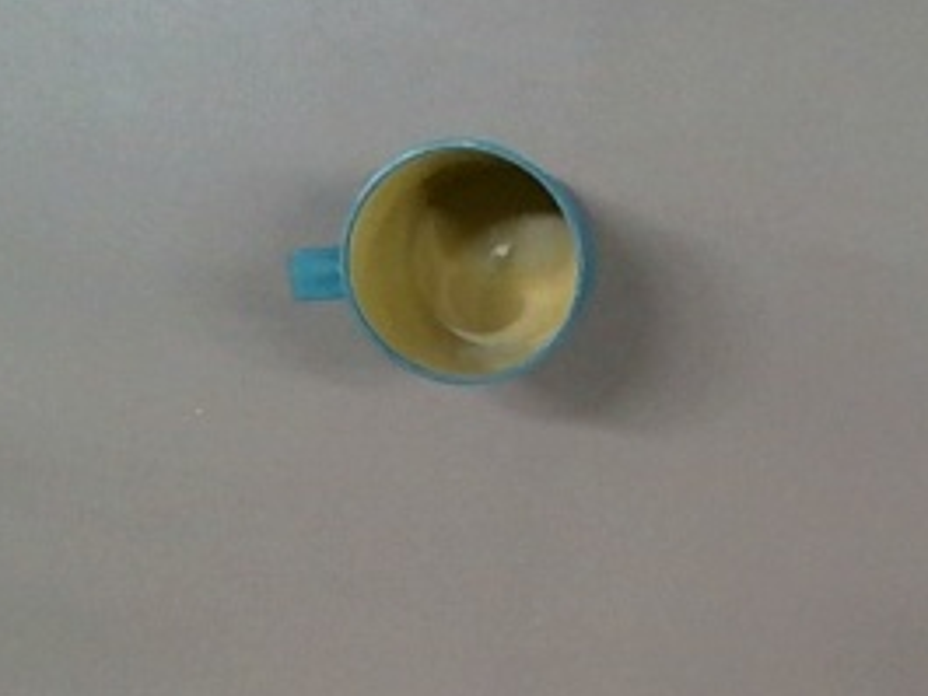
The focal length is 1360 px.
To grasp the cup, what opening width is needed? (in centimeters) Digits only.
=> 9.8
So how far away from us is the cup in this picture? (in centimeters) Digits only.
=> 54.8
